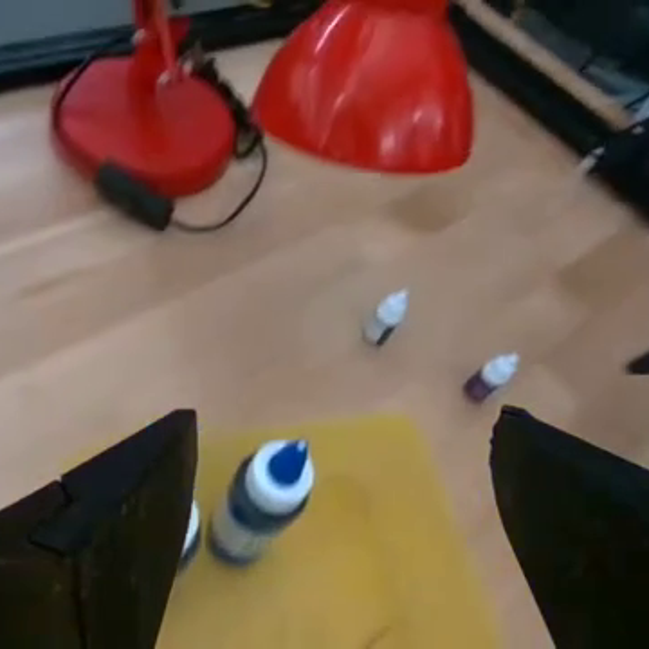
<question>Using a heat-style depth colormap where near is light and far is dark, would the bottle located at (271, 487) or the white cap located at (500, 370) be the darker patch? Answer the white cap located at (500, 370) or the bottle located at (271, 487).</question>
<answer>The white cap</answer>
<question>A time-of-flight sensor at the camera times light round trips. Which gives the shorter round trip: the bottle located at (271, 487) or the white cap located at (500, 370)?</question>
<answer>The bottle</answer>
<question>If you walked around to the far side and faced the camera, would the white cap located at (500, 370) be on your right or left relative to the bottle located at (271, 487)?</question>
<answer>Left</answer>
<question>Suppose the bottle located at (271, 487) is dragged straight away from the white cap located at (500, 370). Which way does it move in the camera's view, right or left?</question>
<answer>Left</answer>
